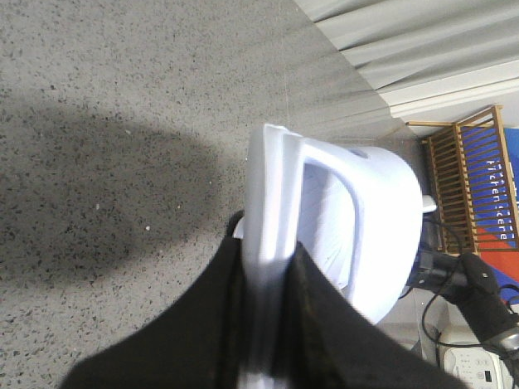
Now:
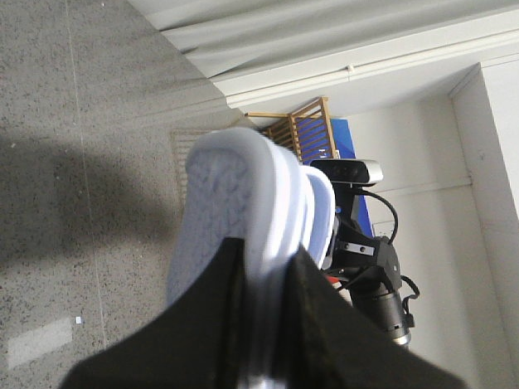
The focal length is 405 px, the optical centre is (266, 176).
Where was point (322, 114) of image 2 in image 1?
[494, 123]
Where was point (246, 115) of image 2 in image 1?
[407, 124]
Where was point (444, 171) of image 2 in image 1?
out of view
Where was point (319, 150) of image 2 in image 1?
[487, 162]
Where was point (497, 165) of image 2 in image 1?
out of view
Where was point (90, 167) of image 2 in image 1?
hidden
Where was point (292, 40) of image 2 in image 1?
[467, 50]
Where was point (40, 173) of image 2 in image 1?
hidden
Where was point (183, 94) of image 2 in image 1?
[354, 106]
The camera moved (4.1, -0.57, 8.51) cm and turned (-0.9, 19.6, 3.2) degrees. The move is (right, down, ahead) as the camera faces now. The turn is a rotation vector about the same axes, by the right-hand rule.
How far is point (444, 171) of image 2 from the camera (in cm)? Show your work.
Match in image 1: out of view, so can't triangulate
Depth ≈ 158.7 cm
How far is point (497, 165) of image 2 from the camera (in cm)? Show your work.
Match in image 1: out of view, so can't triangulate
Depth ≈ 132.6 cm
